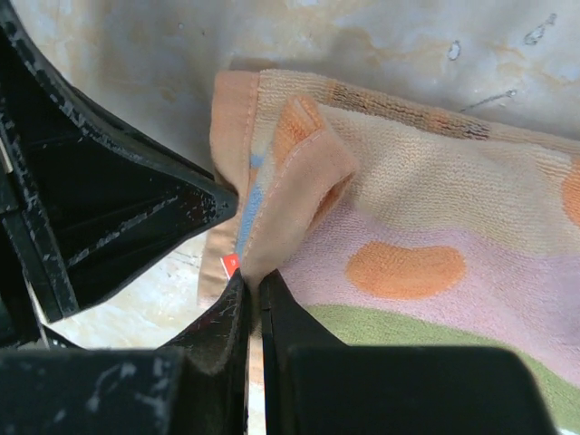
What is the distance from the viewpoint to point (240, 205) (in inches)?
6.43

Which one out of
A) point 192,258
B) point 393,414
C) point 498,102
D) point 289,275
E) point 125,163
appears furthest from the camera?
point 192,258

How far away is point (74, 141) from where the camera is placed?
99 millimetres

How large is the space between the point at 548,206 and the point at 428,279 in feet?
0.167

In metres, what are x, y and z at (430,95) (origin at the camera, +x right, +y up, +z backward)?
(0.052, 0.045, -0.147)

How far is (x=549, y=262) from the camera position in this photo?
153mm

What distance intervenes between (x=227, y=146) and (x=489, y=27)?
0.324 feet

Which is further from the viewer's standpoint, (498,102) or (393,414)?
(498,102)

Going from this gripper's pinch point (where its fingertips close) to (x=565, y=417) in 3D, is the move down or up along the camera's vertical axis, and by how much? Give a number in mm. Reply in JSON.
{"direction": "down", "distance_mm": 70}

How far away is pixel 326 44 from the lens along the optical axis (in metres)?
0.145

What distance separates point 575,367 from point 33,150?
0.217 m

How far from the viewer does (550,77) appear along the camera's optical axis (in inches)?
5.37

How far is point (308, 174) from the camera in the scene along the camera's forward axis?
0.127 meters

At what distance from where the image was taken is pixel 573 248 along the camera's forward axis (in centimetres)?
14.9

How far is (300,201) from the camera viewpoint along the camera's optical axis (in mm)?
130

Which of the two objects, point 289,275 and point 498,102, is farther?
point 289,275

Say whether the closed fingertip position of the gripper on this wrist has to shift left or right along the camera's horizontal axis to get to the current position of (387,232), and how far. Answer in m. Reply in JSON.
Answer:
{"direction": "right", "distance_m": 0.049}

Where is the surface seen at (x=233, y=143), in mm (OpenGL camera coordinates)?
(-22, 28, -149)

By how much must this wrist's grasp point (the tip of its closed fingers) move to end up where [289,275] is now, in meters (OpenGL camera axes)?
(0.011, -0.003, -0.017)

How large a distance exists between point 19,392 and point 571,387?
0.216 metres

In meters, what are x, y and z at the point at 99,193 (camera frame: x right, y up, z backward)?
(-0.058, 0.007, -0.115)

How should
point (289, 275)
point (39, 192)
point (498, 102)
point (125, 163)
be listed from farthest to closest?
point (289, 275), point (498, 102), point (125, 163), point (39, 192)

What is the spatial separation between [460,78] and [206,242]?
13.0 centimetres

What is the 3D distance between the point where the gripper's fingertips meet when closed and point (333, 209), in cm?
3.7

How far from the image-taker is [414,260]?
0.161 m

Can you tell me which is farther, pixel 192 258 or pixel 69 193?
pixel 192 258
